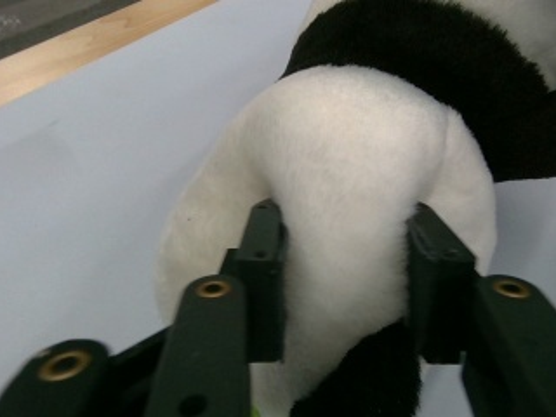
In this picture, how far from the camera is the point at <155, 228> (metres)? 0.218m
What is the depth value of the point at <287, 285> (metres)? 0.095m
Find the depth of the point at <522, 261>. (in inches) 8.7in
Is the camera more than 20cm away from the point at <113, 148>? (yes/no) Yes
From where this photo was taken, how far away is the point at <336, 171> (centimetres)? 10.7cm
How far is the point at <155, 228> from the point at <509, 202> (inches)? 9.0in
